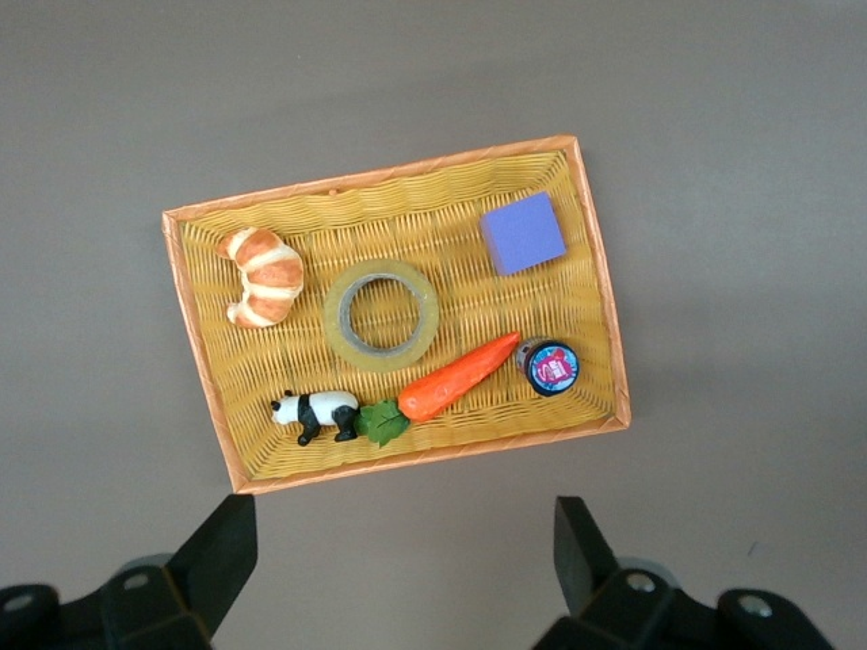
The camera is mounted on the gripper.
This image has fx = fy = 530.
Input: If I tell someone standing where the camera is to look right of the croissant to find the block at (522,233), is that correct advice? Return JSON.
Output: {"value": "yes"}
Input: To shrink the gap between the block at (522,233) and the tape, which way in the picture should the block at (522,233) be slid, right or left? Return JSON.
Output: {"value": "left"}
